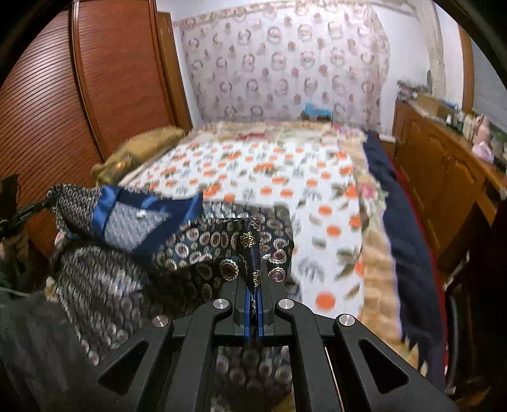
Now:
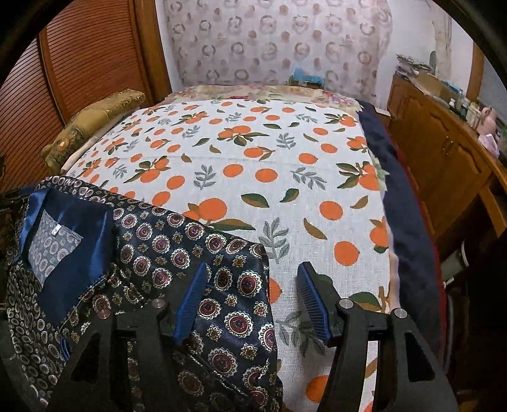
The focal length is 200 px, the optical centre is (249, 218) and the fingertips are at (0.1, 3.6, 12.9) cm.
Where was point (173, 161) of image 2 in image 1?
[224, 186]
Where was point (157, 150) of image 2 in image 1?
[210, 178]
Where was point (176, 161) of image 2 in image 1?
[226, 186]
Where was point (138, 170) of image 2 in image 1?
[199, 191]
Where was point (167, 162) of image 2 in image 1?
[220, 186]
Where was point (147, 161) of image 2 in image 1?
[204, 185]
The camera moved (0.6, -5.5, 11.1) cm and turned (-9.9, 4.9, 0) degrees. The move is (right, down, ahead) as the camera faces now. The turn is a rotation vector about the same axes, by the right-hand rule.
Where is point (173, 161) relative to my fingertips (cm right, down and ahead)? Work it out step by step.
Match in image 1: (224, 186)
Lens distortion: too large to triangulate
Depth by eye ≈ 22.5 cm
Right of the camera ≈ -9.4 cm
Down from the camera ≈ -6.9 cm
Offset = (right, down, depth) − fingertips = (-9.4, -6.9, 22.5) − (0.1, 3.6, 12.9) = (-9.5, -10.5, 9.6) cm
Between the fingers? no
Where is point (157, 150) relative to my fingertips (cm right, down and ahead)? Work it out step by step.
Match in image 1: (210, 178)
Lens distortion: too large to triangulate
Depth by eye ≈ 24.6 cm
Right of the camera ≈ -12.8 cm
Down from the camera ≈ -9.4 cm
Offset = (right, down, depth) − fingertips = (-12.8, -9.4, 24.6) − (0.1, 3.6, 12.9) = (-12.9, -13.0, 11.7) cm
Between the fingers? no
